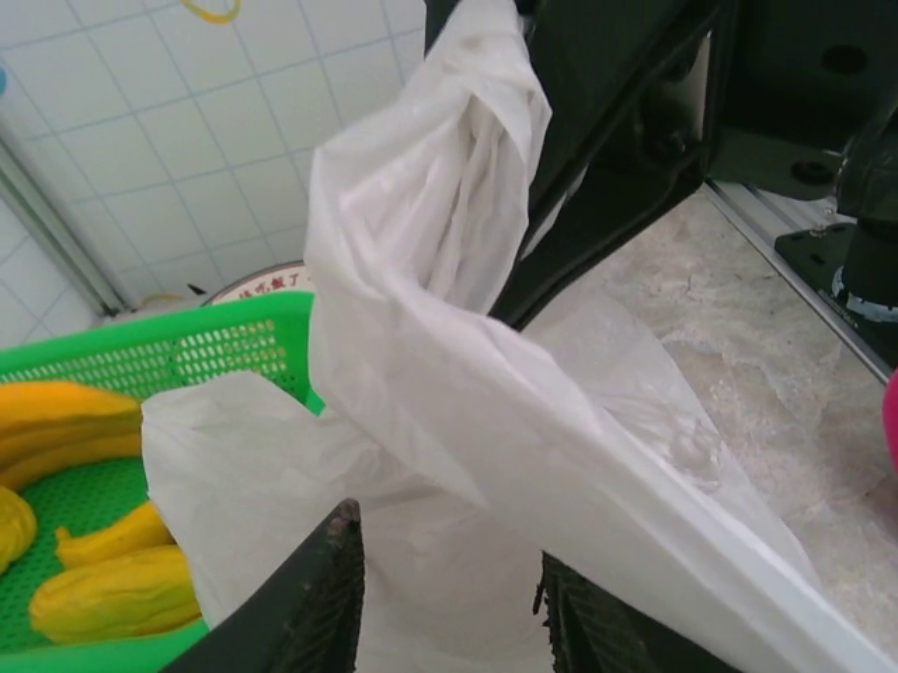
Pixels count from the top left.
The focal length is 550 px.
Question: Turning the picture 90 degrees anticlockwise into portrait, which half would hold the green basket at (142, 358), the top or bottom?
a. bottom b. top
Answer: a.

Question: When the green basket at (142, 358) is dragged toward the photo's centre, which side of it leads, left or right?
a. left b. right
Answer: b.

